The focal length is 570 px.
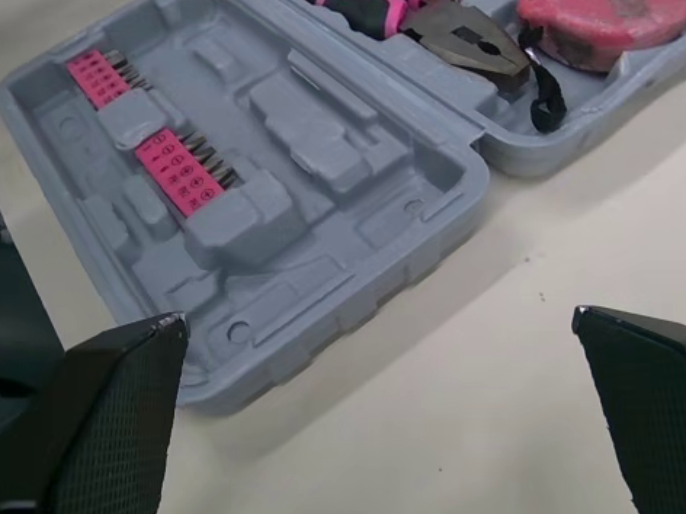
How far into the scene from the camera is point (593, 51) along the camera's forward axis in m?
0.207

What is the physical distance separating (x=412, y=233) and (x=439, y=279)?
1.9cm

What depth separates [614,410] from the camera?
0.300 ft

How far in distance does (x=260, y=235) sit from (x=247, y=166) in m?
0.038

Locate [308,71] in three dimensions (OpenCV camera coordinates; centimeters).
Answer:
(-1.4, -7.3, 22.9)

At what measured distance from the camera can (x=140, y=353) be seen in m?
0.078

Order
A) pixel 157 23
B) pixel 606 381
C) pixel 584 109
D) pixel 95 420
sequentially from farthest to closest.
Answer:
pixel 157 23 > pixel 584 109 > pixel 606 381 > pixel 95 420

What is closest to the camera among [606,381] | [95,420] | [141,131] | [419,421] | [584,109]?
[95,420]

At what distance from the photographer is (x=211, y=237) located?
0.189 m

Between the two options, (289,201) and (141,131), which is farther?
(141,131)

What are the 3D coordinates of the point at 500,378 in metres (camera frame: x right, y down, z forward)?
(0.045, 0.035, 0.164)

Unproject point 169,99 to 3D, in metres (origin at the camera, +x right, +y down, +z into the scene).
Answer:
(-0.075, -0.068, 0.247)

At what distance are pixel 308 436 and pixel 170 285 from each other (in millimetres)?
69

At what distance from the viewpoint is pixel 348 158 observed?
0.654 ft

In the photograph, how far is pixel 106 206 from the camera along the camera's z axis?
210 mm

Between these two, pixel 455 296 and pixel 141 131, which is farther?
pixel 141 131

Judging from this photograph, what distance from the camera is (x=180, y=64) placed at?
25.7cm

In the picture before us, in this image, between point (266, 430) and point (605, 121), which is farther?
point (605, 121)

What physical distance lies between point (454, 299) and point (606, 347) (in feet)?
0.281

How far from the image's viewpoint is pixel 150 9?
27.4 centimetres

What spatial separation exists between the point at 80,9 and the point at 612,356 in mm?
340

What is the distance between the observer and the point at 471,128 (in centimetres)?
19.7
